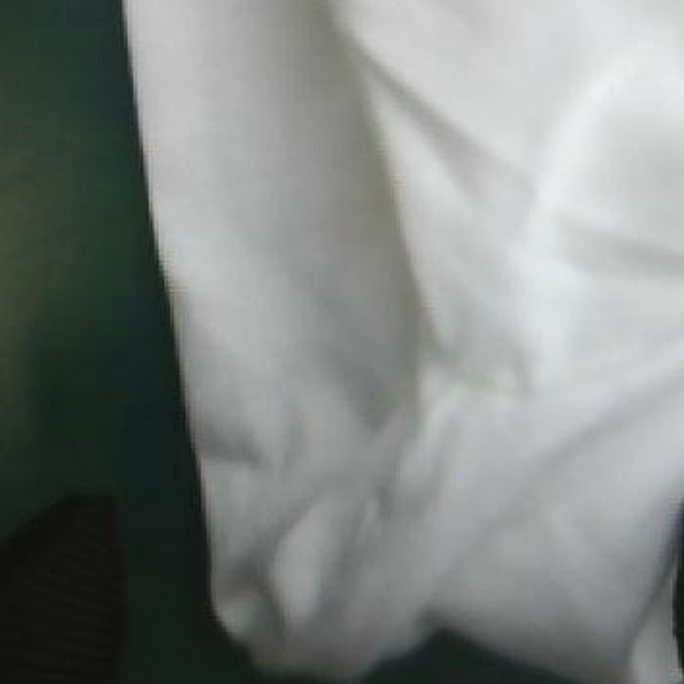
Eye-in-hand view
The side-to-side move that centers the gripper on the cloth at pixel (574,211) is 2.1 cm right.
In the gripper's forward direction, the gap from the tips to the cloth at pixel (574,211) measures 1.5 cm.
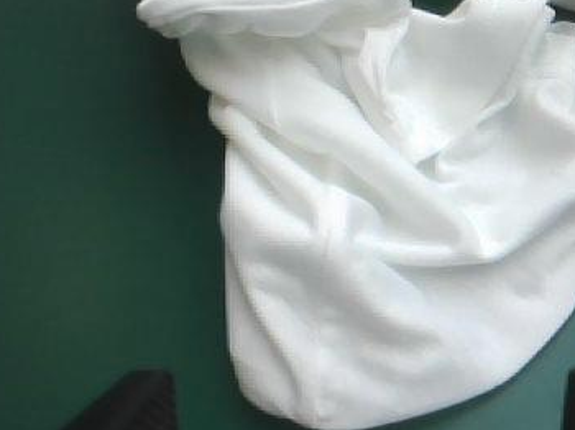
The side-to-side move that centers the gripper on the cloth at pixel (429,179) is 2.0 cm right.
In the gripper's forward direction, the gap from the tips to the cloth measures 14.2 cm.
